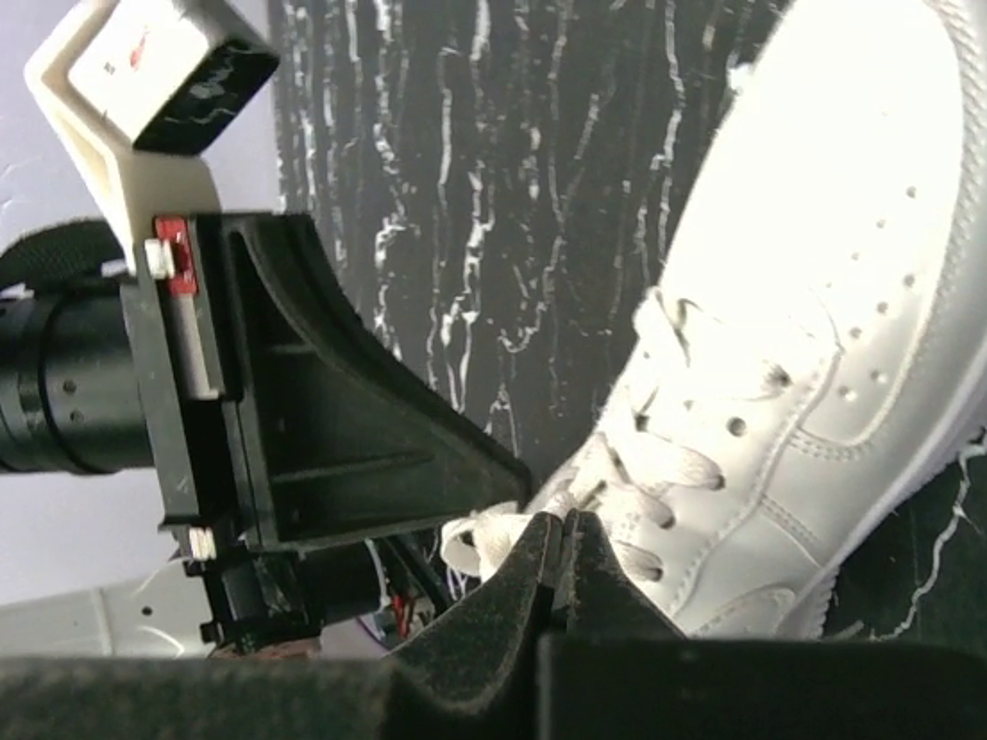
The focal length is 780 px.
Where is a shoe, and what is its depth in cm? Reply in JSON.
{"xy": [852, 304], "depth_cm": 15.4}
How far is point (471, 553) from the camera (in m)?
0.216
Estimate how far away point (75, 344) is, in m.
0.220
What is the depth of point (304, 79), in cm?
58.5
